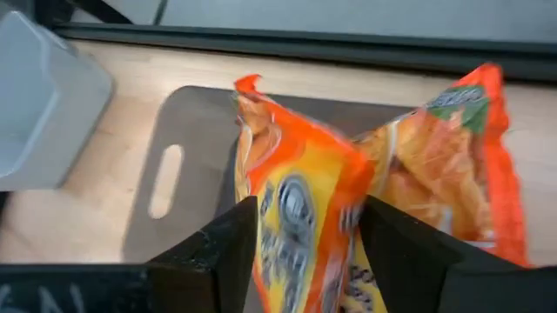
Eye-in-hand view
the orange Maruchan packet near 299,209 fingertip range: 0.9 cm
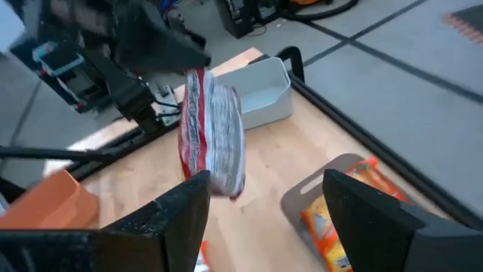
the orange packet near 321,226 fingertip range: 28.1 cm
